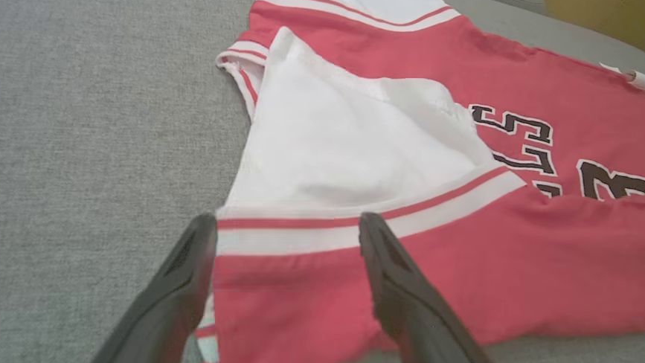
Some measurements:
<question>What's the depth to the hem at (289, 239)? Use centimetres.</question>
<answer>The camera is 13.3 cm from the hem at (289, 239).</answer>
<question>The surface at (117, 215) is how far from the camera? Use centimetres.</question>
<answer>13.1 cm, roughly.</answer>
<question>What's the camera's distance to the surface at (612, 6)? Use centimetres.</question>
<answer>It's roughly 65.1 cm from the lens.</answer>
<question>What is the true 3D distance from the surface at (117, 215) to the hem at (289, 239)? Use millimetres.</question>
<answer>66 mm</answer>
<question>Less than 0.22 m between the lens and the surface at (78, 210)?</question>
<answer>Yes</answer>
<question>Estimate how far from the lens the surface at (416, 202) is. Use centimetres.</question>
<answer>It's 16.7 cm away.</answer>
